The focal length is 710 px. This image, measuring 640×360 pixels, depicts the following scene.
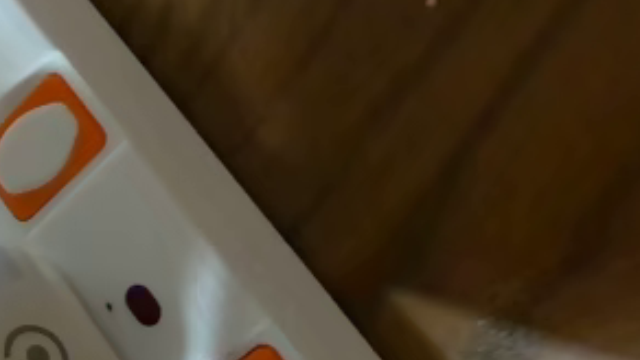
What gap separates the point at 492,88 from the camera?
0.350 ft

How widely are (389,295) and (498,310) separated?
0.017 m

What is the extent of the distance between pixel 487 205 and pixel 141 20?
0.225ft

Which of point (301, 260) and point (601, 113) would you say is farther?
point (301, 260)

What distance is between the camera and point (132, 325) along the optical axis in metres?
0.109

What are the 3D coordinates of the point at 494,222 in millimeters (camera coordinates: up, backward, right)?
(-6, -110, 25)

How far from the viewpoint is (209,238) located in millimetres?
110

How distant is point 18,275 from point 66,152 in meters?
0.024

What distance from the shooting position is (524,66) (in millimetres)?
104

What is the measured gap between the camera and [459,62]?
108 millimetres

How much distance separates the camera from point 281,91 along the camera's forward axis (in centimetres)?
12.0

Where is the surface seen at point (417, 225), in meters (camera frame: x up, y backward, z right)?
(-0.007, -0.115, 0.015)

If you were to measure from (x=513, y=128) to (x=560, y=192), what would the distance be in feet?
0.035

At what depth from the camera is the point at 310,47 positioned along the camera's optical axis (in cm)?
11.7

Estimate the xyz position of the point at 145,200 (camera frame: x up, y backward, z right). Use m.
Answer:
(-0.003, -0.110, -0.028)

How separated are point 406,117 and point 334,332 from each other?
0.036 m

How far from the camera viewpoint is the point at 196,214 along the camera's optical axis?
0.111m

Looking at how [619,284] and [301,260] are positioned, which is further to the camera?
[301,260]

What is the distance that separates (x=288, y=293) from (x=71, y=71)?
50mm

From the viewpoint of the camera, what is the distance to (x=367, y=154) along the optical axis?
0.381 ft
